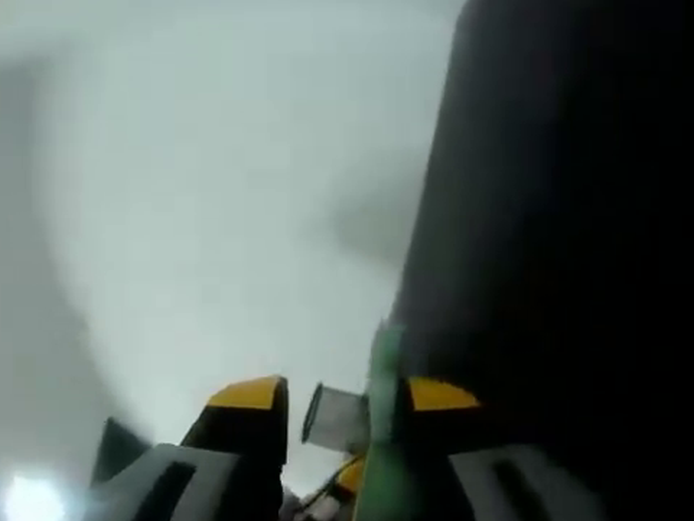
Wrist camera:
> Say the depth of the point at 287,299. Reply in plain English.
86.0 cm or so.
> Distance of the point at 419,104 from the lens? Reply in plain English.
57.3 cm.
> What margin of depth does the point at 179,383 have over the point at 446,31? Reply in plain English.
71.4 cm behind.
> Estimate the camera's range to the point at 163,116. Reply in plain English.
It's 65.0 cm away.
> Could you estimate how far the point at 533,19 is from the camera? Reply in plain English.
The point at 533,19 sits about 12.5 cm away.
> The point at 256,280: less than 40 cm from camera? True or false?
false
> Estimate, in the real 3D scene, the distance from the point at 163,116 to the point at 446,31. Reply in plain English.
That's roughly 73.7 cm.
